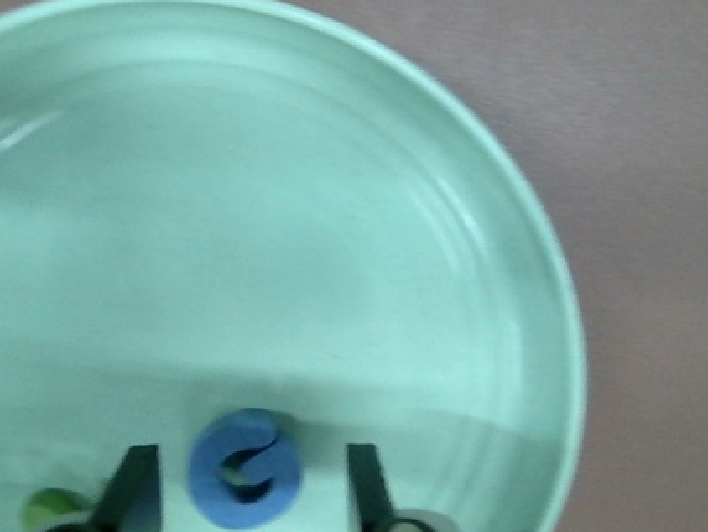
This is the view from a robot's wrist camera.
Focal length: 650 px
distance the blue round letter at column 247, row 470 and the point at column 170, row 405
[inches] Roughly is fine.
approx 1in
Is the camera more than 4.1in away from the blue round letter at column 247, row 470? Answer yes or no.
Yes.
What's the z-distance of the point at column 170, row 405 from the camera, in inches? Roughly is fine.
Roughly 7in from the viewpoint.
Taking 9in as the threshold, is the point at column 551, row 373 beyond it from the camera? Answer yes or no.
No.
How far off is the point at column 215, row 114 from whoever took this picture, in inches? Roughly is fine.
The camera is 6in from the point at column 215, row 114.
Give me the range from the camera to the point at column 395, row 306. [inches] Roughly is fine.
Depth: 7in.
Please report the distance between the lens and the point at column 29, row 192. [inches] Roughly is fine.
It's about 6in away.
